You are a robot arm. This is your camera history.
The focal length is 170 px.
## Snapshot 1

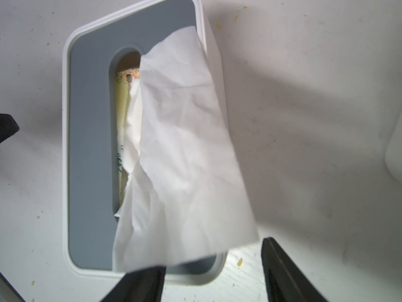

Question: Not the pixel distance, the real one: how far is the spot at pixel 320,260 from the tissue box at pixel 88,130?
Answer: 20.4cm.

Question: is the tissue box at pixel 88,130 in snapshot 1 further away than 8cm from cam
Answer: Yes.

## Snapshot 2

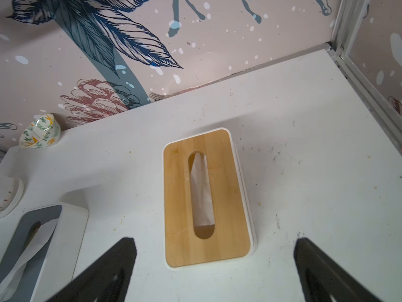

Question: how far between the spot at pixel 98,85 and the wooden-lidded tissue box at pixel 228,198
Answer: 54.7cm.

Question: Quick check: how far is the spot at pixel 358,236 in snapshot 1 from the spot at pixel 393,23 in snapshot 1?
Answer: 15.9cm.

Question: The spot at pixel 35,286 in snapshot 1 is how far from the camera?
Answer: 22.5cm.

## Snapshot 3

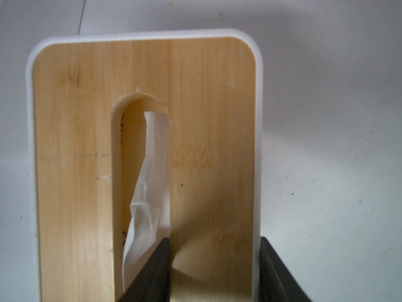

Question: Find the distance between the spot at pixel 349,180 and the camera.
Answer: 17.0cm.

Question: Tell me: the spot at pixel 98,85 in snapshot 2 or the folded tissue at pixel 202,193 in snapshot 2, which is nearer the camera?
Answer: The folded tissue at pixel 202,193 in snapshot 2.

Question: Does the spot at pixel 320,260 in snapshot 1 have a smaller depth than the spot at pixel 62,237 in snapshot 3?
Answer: No.

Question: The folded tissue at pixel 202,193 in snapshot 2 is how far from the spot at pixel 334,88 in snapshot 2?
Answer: 36.3cm.

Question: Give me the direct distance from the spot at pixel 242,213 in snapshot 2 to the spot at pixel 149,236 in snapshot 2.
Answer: 21.6cm.

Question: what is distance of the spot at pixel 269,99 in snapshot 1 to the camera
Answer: 14.9cm.

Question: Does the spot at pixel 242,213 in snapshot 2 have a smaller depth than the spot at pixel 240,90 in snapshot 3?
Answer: No.

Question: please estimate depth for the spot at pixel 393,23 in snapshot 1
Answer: 12.2cm.

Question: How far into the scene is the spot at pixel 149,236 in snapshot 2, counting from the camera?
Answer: 34.2cm.

